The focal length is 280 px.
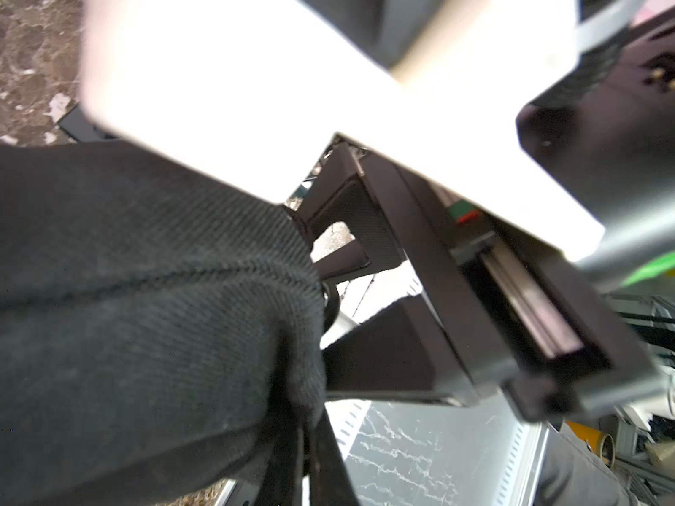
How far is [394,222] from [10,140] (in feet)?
1.038

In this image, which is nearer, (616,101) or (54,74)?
(616,101)

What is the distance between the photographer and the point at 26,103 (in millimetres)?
208

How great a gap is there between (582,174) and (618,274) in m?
0.026

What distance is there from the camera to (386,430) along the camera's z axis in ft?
1.314

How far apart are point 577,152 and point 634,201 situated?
15 mm

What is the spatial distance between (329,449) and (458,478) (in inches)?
21.16

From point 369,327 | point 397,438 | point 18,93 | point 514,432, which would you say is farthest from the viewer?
point 514,432

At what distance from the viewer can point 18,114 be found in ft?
0.672

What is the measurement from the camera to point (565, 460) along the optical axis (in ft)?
2.388

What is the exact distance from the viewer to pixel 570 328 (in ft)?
0.205

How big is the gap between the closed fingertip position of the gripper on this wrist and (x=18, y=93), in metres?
0.328

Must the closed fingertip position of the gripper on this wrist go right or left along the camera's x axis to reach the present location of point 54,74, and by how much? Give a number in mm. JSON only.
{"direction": "left", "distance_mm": 236}

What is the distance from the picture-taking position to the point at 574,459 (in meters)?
0.735

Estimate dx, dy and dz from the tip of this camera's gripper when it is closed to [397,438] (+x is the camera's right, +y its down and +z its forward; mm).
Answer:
(93, 194, 317)

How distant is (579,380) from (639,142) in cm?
5.3

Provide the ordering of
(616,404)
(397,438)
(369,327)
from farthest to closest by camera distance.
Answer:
(397,438)
(369,327)
(616,404)

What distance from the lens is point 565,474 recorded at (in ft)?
2.392

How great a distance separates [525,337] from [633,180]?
42 millimetres

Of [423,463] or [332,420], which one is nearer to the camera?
[332,420]

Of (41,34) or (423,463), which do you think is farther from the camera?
(423,463)

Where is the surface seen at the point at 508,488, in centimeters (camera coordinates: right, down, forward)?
(30.3, 39.6, 55.0)

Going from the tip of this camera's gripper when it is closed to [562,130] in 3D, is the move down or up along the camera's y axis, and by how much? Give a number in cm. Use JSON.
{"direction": "up", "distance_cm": 8.0}

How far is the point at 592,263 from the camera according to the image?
0.251ft

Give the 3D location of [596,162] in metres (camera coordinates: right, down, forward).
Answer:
(0.060, -0.020, 0.074)

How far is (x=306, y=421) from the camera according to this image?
7.9 centimetres

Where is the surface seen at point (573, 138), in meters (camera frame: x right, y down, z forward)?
(0.058, -0.027, 0.078)
